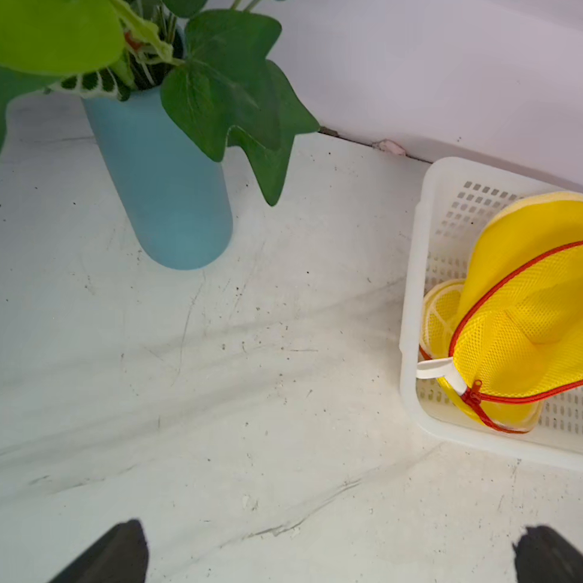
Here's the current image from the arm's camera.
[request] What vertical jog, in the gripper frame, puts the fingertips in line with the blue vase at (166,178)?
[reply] up 4.0 cm
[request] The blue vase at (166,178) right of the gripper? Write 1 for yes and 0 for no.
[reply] 0
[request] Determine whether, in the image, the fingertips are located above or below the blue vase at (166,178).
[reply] below
